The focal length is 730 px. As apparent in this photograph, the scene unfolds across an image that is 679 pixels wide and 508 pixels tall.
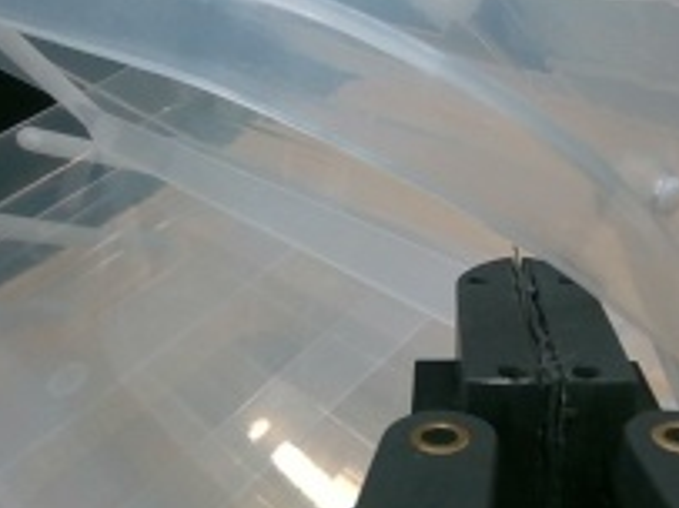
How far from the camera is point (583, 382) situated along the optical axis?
7.7 centimetres

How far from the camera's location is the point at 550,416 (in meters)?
0.08

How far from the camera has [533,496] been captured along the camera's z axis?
0.262 ft

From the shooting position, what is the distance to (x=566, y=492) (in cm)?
7.9

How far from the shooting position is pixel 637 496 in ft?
0.21

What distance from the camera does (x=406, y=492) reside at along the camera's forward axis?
0.06 metres

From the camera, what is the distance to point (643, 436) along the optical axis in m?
0.07

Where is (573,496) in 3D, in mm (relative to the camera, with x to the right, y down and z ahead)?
(27, 28, 79)

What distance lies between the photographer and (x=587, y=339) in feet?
0.28

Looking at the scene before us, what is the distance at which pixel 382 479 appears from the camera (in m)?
0.07
